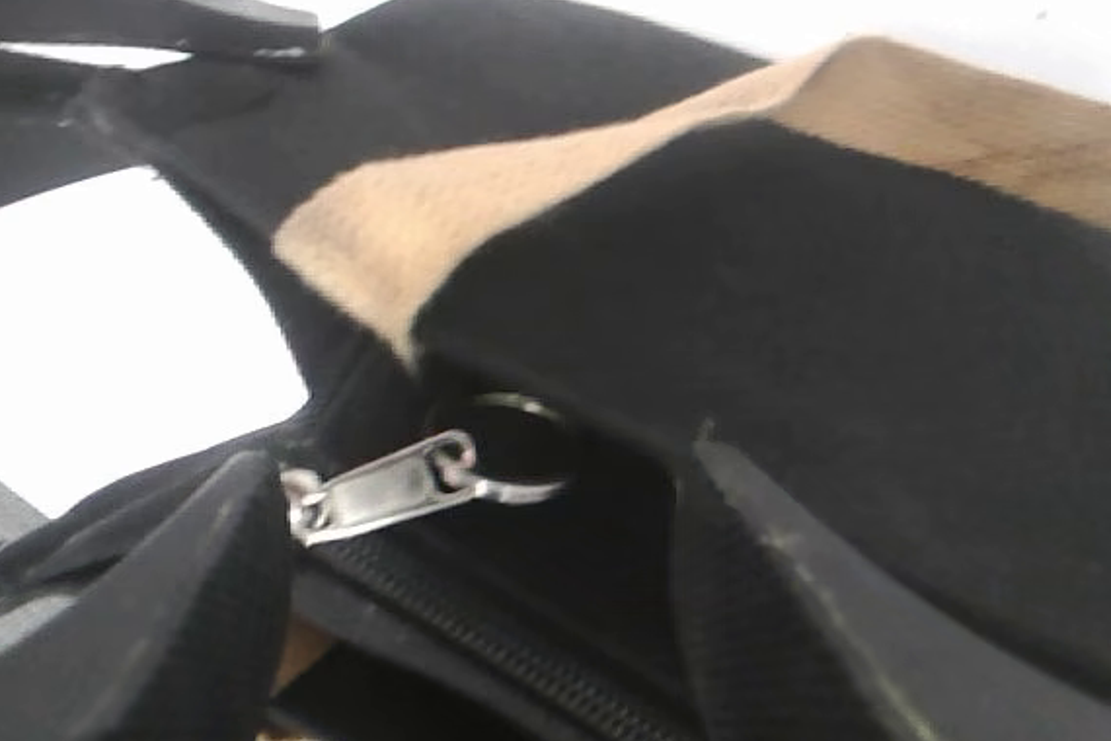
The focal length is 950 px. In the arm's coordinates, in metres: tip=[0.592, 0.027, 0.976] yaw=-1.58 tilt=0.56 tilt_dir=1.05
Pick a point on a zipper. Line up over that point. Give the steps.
Zipper: at (529, 648)
Spot straight below the gripper: (547, 481)
Gap right in the image ≈ 0.002 m
Gap up in the image ≈ -0.020 m
Image right, in the arm's axes = (cos(yaw), sin(yaw)) = (cos(-1.58), sin(-1.58)) = (-0.009, -1.000)
Image up, in the arm's axes = (-sin(yaw), cos(yaw)) = (1.000, -0.009)
Move = gap right × image right + gap up × image up = 0.002 × (-0.009, -1.000) + (-0.020) × (1.000, -0.009) = (-0.020, -0.002) m
New position = tip + move = (0.592, 0.027) + (-0.020, -0.002) = (0.572, 0.025) m
Distance to move = √((-0.020)² + (-0.002)²) = 0.02010 m
Already lined up (within 0.02 m)? 0.02010 ≥ 0.02, so no
